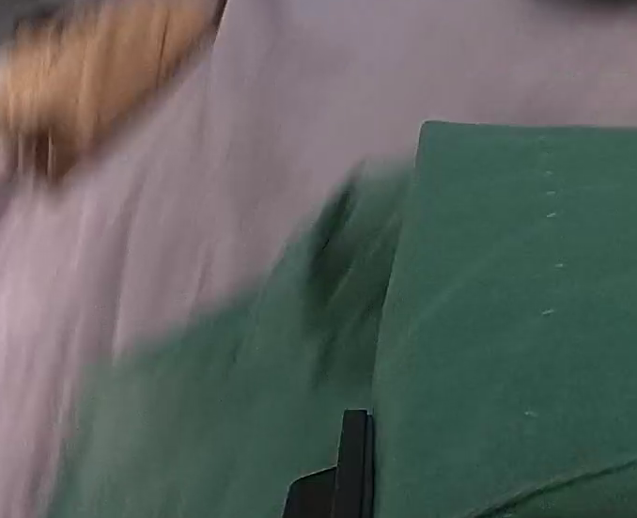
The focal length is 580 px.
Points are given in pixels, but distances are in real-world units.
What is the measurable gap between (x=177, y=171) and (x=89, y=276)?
0.16 m

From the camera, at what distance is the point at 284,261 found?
42.4 centimetres

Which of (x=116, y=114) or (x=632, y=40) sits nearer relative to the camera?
(x=632, y=40)

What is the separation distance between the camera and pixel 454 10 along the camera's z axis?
50.1cm

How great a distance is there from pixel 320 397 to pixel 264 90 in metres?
0.41

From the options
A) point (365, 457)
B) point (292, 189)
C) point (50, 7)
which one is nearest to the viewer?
point (365, 457)

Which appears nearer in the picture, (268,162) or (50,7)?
(268,162)

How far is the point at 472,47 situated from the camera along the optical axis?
0.45 metres

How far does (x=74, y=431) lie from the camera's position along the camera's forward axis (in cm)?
49.0

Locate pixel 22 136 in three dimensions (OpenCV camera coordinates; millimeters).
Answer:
(-535, -223, 936)

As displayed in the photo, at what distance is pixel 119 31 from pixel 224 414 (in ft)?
2.45

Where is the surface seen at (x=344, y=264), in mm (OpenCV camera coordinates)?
(17, 4, 381)

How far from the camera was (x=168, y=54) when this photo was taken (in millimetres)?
865

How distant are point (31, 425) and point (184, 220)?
271 mm

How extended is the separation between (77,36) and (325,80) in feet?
2.03

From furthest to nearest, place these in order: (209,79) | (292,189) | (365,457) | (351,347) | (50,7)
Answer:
(50,7) → (209,79) → (292,189) → (351,347) → (365,457)

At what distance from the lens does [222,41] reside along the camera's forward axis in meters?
0.83

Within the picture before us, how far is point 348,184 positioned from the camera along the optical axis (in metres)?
0.42

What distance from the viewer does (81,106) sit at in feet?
2.83

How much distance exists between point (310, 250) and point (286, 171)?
117 millimetres

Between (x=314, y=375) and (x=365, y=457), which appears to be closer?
(x=365, y=457)

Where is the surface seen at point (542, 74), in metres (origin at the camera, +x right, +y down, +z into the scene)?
(0.154, -0.132, 0.374)

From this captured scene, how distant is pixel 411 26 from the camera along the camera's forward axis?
1.733 feet
